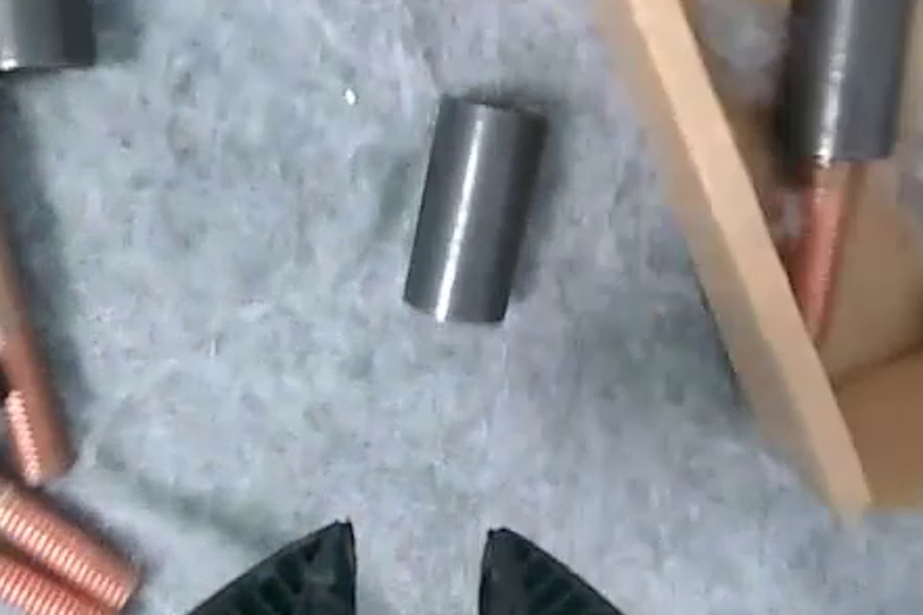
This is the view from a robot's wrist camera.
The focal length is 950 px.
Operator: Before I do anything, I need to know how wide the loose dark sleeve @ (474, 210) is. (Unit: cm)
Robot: 1.8 centimeters
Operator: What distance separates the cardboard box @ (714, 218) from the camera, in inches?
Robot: 5.1 inches
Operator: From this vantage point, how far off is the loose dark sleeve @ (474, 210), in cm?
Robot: 15.4 centimeters
